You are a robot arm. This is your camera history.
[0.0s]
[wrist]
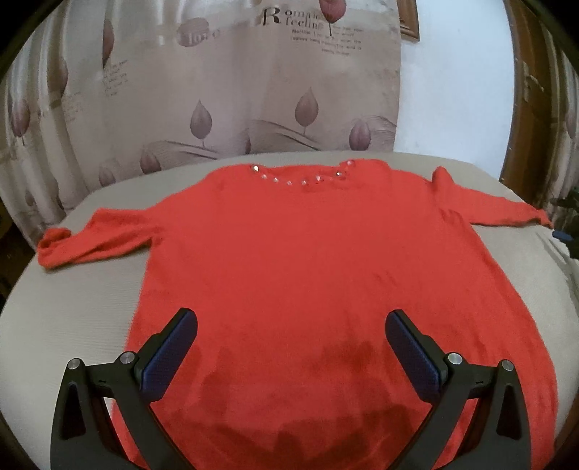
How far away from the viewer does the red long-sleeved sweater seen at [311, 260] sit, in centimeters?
19.5 centimetres
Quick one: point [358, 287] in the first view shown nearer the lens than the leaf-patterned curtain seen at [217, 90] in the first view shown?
yes
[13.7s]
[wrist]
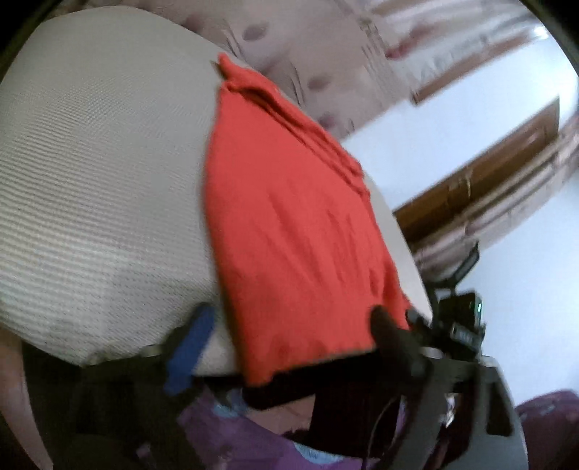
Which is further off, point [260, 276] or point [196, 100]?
point [196, 100]
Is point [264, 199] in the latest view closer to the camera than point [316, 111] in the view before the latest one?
yes
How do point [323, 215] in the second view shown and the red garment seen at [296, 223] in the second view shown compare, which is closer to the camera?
the red garment seen at [296, 223] in the second view shown
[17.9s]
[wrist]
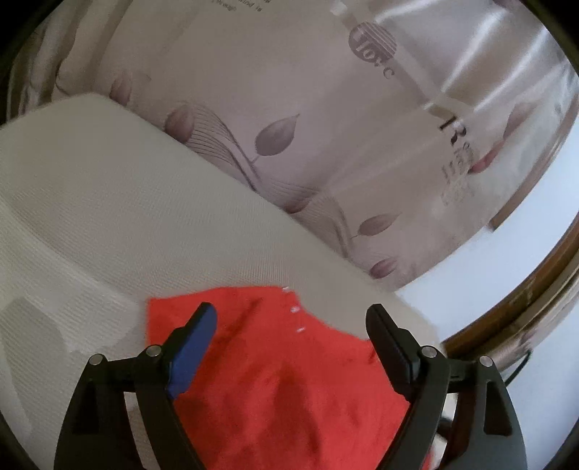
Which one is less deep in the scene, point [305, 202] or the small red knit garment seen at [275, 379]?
the small red knit garment seen at [275, 379]
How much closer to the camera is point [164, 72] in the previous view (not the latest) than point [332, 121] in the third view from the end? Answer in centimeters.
27.0 centimetres
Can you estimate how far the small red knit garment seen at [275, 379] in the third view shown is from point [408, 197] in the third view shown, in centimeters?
33.3 centimetres
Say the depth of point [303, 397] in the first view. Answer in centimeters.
10.6 centimetres
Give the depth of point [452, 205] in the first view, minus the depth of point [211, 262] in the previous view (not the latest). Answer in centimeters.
14.0 centimetres
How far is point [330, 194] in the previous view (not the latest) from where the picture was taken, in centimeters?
30.5 centimetres
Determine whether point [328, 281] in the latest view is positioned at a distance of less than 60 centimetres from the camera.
yes
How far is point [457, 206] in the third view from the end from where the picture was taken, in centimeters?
25.6 centimetres
